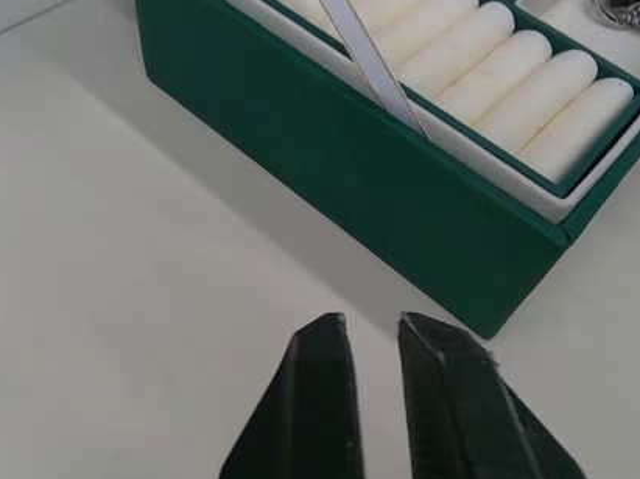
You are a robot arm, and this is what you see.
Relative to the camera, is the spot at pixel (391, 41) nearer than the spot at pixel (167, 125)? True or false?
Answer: true
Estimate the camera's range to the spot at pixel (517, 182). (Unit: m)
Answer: 0.158
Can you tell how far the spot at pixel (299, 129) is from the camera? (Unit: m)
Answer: 0.199
